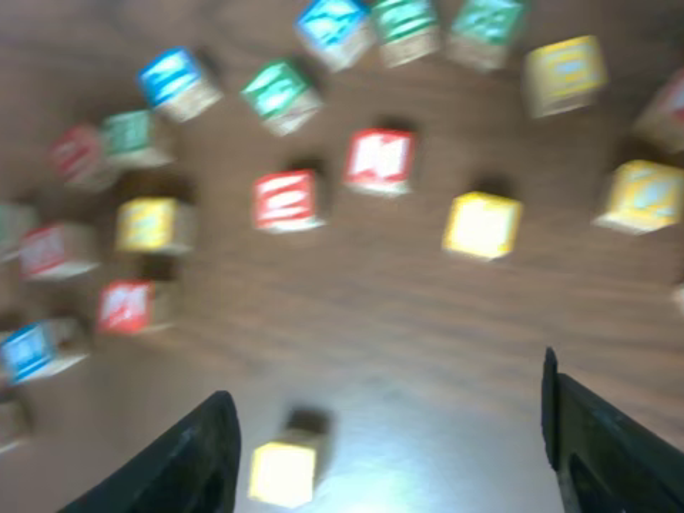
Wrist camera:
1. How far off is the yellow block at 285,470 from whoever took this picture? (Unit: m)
Around 0.269m.
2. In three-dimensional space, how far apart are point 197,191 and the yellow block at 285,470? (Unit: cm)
About 19.3cm.
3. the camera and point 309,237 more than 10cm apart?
yes
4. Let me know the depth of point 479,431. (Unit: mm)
The depth is 272mm.
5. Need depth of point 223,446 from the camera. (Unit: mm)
Maybe 89mm.
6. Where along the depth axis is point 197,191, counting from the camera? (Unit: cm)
Looks like 33.2cm.
